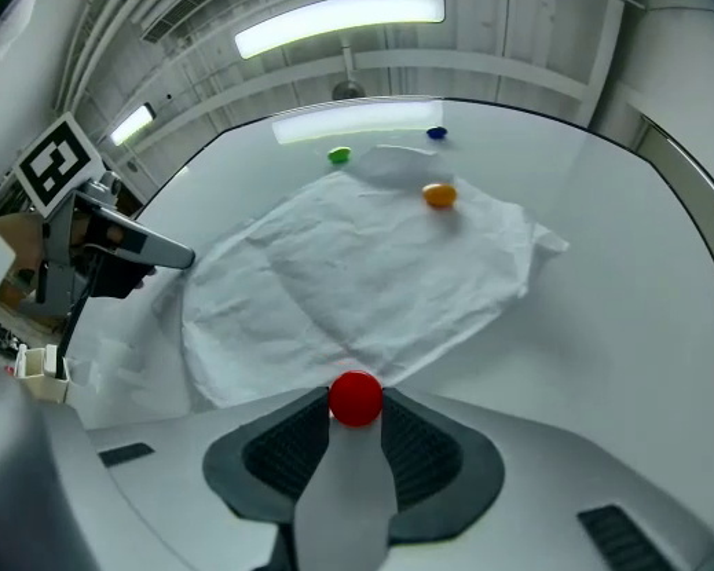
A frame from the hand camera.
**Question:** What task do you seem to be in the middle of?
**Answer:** I seem to be picking up and moving small colourful objects on or around a white sheet.

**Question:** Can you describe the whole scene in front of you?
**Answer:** A crumpled white sheet lies on a glossy white table, with small orange, green and blue objects on or near it and a round red one held between the gripper's fingers. Another gripper with a black-and-white square marker is at the left. Bright lights hang from a white ceiling with beams and pipes.

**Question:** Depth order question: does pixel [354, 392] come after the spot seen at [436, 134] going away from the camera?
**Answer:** no

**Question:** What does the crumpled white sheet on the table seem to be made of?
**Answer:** It looks like thin paper or fabric, though it's hard to tell which.

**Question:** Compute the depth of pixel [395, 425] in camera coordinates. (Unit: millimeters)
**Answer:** Somewhere near 86mm.

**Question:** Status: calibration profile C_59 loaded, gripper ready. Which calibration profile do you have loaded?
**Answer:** C_59

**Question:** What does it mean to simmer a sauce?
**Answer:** Cook it gently just below boiling

